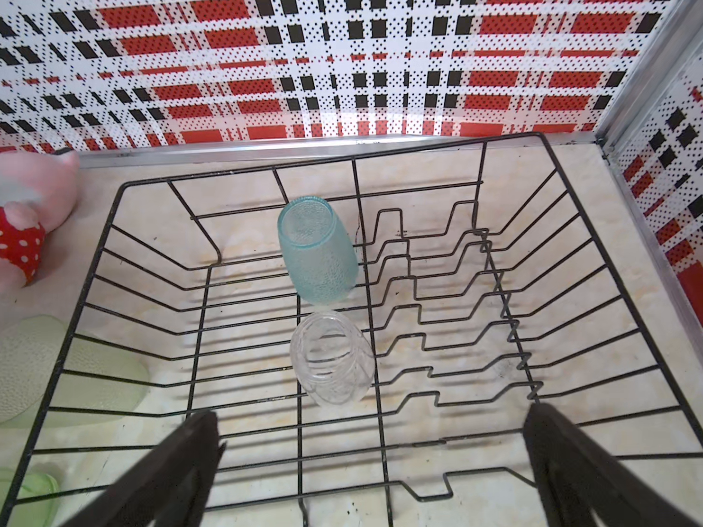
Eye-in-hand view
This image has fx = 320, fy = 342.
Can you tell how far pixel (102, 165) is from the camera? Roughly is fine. about 55cm
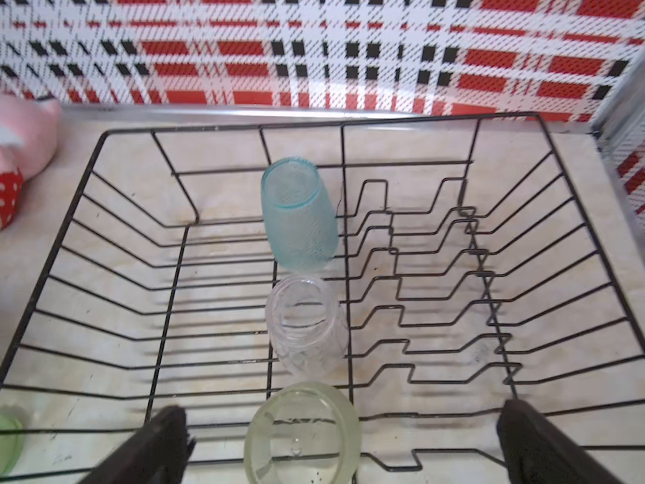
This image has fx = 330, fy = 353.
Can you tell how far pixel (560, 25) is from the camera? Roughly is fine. about 39cm
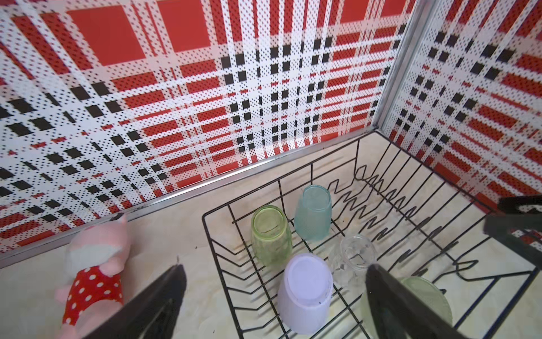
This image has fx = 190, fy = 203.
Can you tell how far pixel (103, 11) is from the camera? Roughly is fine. about 28cm
